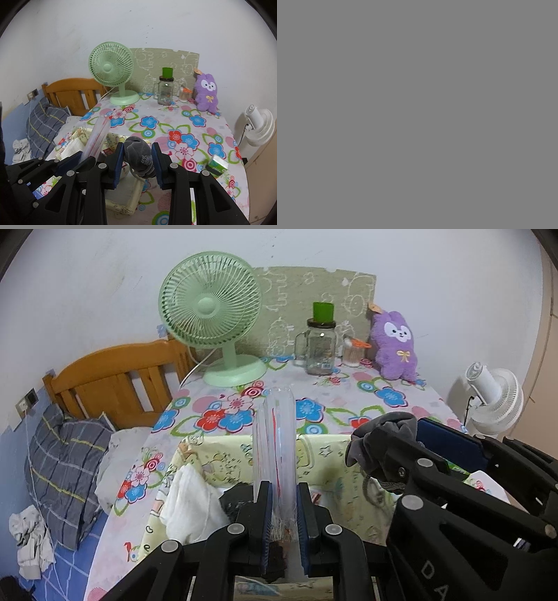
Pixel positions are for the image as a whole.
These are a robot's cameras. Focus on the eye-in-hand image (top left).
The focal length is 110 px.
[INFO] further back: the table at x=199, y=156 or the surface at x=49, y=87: the surface at x=49, y=87
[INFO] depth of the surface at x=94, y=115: 48.3 cm
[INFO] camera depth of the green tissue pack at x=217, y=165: 18.1 cm
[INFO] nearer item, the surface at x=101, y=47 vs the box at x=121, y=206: the box at x=121, y=206
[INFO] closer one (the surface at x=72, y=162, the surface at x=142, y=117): the surface at x=72, y=162
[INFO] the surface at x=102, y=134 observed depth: 16.4 cm
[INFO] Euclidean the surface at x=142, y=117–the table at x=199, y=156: 27.1 cm
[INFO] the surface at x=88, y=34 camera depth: 49.1 cm
